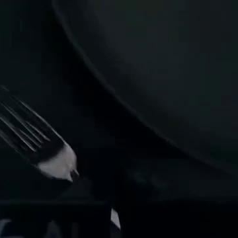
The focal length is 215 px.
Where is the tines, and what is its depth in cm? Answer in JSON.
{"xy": [31, 135], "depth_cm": 12.2}
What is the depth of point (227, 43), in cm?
14.1
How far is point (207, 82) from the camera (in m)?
0.14
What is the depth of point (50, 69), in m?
0.13
